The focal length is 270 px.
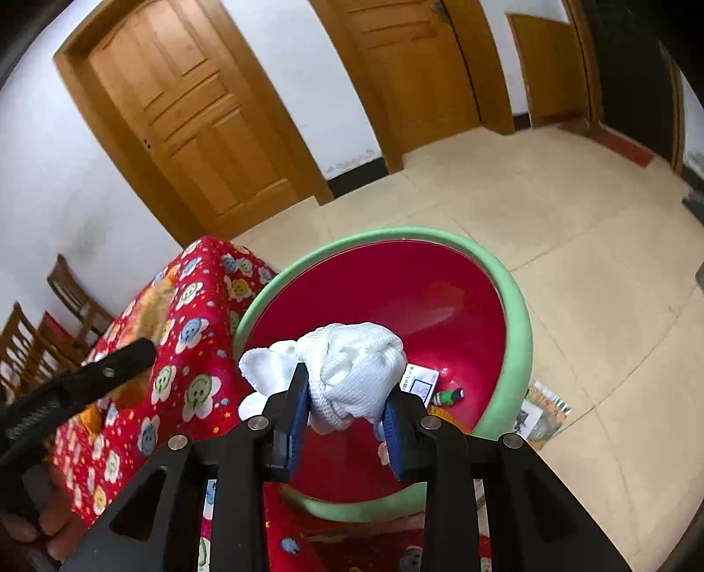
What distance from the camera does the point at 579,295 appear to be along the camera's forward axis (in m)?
0.59

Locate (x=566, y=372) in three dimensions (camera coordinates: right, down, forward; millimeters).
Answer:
(553, 180, 496)

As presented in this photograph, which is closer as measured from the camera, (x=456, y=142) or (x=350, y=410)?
(x=350, y=410)

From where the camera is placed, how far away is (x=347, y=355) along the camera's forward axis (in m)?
0.09

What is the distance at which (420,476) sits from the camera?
0.06 m

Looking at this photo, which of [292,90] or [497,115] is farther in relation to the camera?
[497,115]

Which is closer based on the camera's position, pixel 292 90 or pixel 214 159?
pixel 292 90

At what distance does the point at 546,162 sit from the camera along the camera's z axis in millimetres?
1024

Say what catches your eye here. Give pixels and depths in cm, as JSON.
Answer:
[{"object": "white cloth", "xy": [352, 374], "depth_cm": 8.2}, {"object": "basin", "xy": [515, 335], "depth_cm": 11.7}]

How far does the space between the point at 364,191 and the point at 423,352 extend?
4.136ft

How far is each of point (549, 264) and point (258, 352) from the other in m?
0.93

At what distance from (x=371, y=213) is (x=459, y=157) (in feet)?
2.21

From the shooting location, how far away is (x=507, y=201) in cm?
95.7

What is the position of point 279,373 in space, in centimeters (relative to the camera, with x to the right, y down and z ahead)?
(-3.1, 3.3, 12.0)

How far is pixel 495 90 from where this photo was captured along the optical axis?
114.6 centimetres

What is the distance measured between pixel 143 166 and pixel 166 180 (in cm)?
20.9

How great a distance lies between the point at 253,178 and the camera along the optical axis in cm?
149.2

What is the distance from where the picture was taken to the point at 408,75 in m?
1.20
